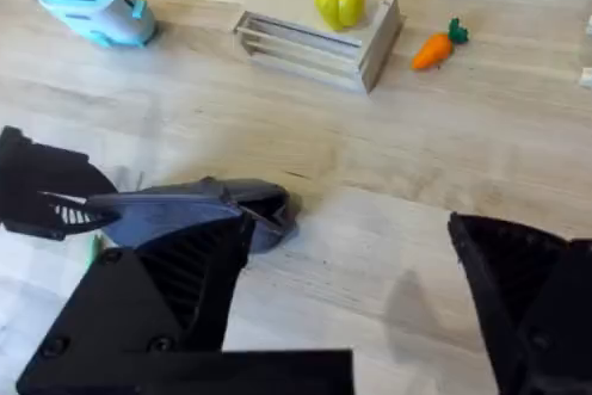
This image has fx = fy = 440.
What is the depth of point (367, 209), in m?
0.505
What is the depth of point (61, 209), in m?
0.459
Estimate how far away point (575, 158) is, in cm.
47.2
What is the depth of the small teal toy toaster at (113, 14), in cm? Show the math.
Physical span ≈ 13.7 cm
Opposite edges: (51, 14), (152, 14)
Span in the image = 152 - 51 = 101 px
Depth = focal length × physical span / span in the image = 440 × 13.7 / 101 = 59.7 cm
